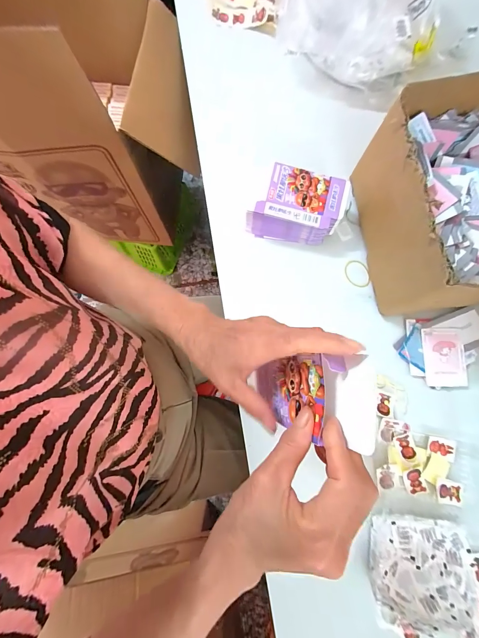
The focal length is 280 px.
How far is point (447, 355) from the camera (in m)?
0.438
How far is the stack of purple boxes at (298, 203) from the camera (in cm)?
45.9
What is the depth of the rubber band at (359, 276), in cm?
47.4
